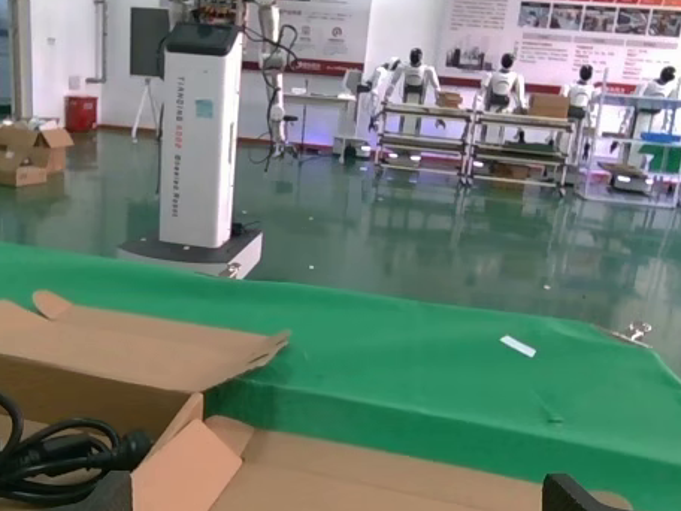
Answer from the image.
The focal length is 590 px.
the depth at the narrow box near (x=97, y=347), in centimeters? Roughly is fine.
Maybe 55 cm.

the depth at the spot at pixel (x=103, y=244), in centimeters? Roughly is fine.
Maybe 338 cm.

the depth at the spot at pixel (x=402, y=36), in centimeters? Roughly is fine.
Maybe 633 cm.

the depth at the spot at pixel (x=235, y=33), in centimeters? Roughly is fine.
Maybe 244 cm.

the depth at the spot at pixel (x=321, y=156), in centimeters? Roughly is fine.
Maybe 648 cm.

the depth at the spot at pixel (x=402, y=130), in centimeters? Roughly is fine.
Maybe 612 cm.

